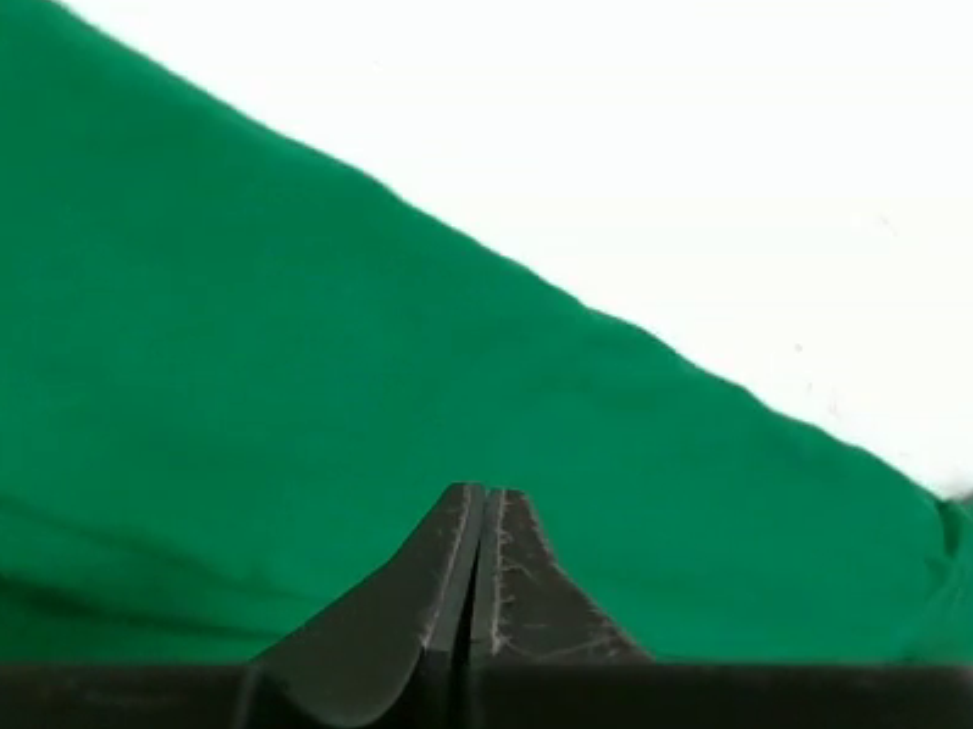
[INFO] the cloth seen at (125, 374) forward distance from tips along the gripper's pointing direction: 4.0 centimetres
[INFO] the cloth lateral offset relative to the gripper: Left by 7.2 centimetres
